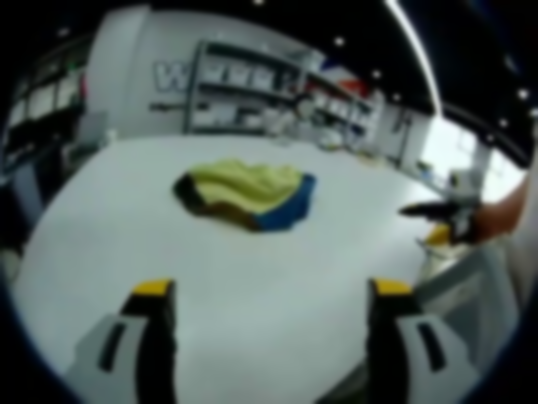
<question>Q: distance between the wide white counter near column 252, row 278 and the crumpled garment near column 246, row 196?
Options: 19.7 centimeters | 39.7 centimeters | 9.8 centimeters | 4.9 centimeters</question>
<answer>19.7 centimeters</answer>
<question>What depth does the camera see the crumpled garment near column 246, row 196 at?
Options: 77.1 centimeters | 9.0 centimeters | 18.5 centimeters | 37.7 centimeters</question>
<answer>37.7 centimeters</answer>
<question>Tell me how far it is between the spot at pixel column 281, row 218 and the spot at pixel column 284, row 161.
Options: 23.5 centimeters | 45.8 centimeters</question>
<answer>45.8 centimeters</answer>
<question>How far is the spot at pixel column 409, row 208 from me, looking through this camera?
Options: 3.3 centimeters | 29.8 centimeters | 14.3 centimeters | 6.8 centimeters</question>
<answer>29.8 centimeters</answer>
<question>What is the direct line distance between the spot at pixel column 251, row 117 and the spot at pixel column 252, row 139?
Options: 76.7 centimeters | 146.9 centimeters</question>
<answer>146.9 centimeters</answer>
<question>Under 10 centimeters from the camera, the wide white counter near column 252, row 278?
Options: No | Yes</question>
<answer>No</answer>
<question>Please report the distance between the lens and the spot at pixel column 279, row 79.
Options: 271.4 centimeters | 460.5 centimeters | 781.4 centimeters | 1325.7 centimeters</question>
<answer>271.4 centimeters</answer>
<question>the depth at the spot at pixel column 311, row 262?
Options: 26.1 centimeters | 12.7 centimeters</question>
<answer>26.1 centimeters</answer>
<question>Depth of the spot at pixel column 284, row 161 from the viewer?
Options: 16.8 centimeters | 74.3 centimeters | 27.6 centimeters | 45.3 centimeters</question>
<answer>74.3 centimeters</answer>
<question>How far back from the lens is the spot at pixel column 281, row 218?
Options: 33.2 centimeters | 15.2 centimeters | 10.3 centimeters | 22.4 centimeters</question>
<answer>33.2 centimeters</answer>
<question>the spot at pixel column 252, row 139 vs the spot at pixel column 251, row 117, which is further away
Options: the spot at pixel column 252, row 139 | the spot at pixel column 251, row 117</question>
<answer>the spot at pixel column 251, row 117</answer>
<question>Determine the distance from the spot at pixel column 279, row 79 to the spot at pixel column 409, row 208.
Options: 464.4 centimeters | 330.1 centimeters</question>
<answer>330.1 centimeters</answer>
